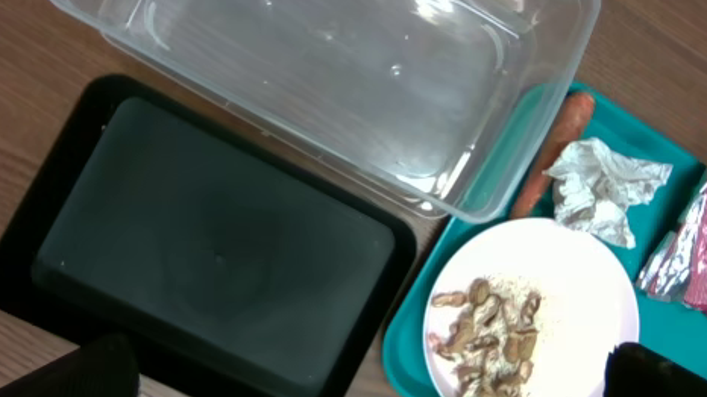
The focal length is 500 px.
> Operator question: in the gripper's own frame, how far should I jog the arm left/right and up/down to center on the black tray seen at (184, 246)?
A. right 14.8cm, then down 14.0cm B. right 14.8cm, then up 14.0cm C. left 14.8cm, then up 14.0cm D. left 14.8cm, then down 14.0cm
D. left 14.8cm, then down 14.0cm
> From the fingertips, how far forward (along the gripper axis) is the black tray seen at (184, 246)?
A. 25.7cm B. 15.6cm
A. 25.7cm
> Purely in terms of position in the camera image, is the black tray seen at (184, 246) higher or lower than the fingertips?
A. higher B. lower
A. higher
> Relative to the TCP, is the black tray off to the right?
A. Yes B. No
B. No
